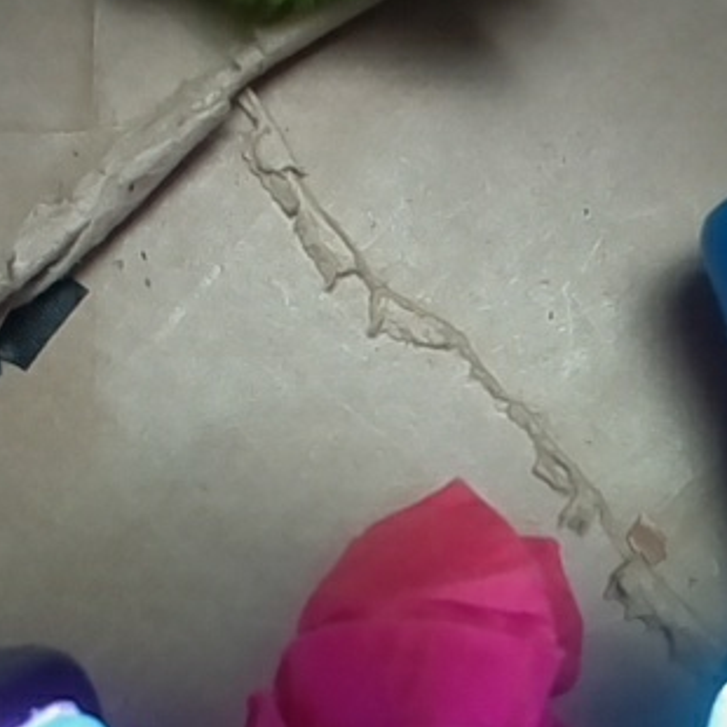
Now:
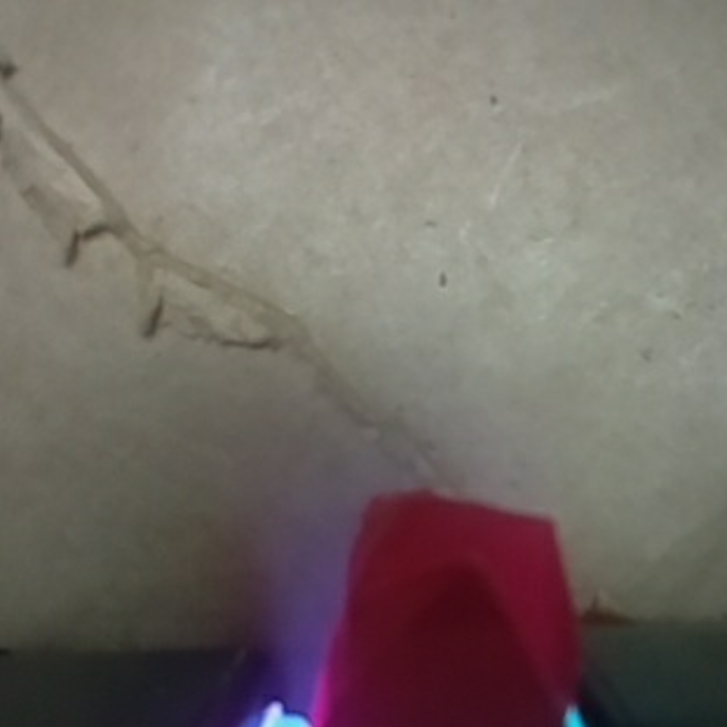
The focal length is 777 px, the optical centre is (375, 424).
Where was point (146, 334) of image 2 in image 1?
[371, 336]
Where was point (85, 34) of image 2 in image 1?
[347, 158]
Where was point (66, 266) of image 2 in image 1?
[327, 292]
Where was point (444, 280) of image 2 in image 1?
[552, 316]
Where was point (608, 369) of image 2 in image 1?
[648, 374]
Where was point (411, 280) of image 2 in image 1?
[532, 314]
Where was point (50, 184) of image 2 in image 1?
[321, 244]
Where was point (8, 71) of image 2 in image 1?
[301, 176]
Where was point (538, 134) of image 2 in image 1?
[612, 233]
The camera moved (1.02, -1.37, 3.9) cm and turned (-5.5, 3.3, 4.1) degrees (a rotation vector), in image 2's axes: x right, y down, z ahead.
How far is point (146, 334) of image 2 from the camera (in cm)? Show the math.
In image 1: (371, 336)
Lens distortion: small
Corrected for the turn = (371, 336) rotated by (5.5, -3.3, -4.1) degrees = (317, 261)
Shift in x = 317 - 146 = 171 px
Pixels from centre = 317 - 375 = -58 px
Depth = (focal length * move right - pixels from centre * move ahead) / shift = (777 * 1.02 - (-58) * 3.9) / 171 = (792.54 - (-226.2)) / 171 = 1018.74 / 171 = 6.0 cm
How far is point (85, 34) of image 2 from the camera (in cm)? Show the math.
In image 1: (347, 158)
Lens distortion: too large to triangulate
Depth by eye ~ 5.8 cm
